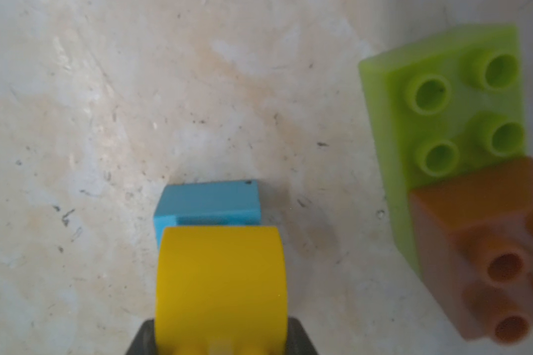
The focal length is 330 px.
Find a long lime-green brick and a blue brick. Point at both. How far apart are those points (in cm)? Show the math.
Long lime-green brick: pixel (453, 54), depth ≈ 8.1 cm
Blue brick: pixel (215, 203), depth ≈ 10.0 cm
Offset across the image ≈ 7.0 cm
Depth offset = 10.0 - 8.1 = 1.9 cm
Total distance = √(offset across the image² + depth offset²) = √(7.0² + 1.9²) = 7.3 cm
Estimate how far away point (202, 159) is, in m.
0.11
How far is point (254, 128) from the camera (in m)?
0.11
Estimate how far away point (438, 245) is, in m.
0.08
